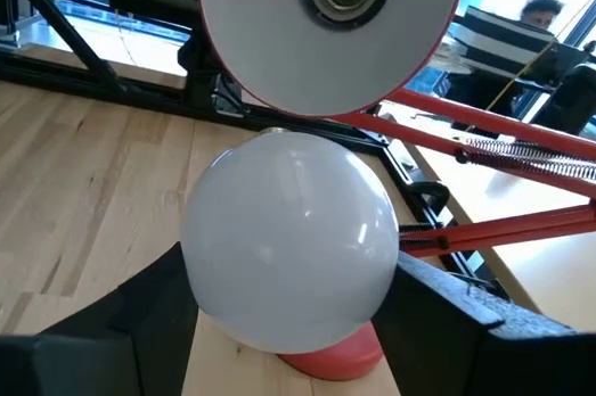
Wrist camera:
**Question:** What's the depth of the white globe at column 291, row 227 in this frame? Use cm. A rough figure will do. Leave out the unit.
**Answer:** 8

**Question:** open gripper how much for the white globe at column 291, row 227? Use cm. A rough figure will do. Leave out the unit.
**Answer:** 5

